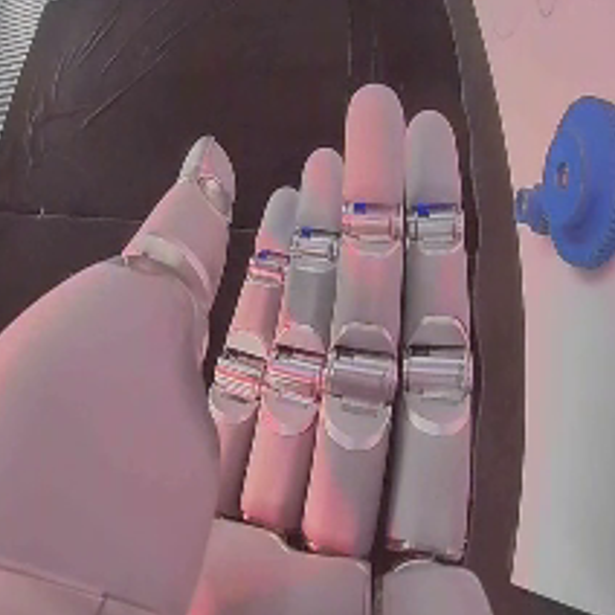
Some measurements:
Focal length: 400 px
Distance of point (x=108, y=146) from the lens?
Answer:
88.0 cm
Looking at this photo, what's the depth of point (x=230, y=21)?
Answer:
95.0 cm
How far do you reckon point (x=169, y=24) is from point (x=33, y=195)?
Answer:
57.2 cm
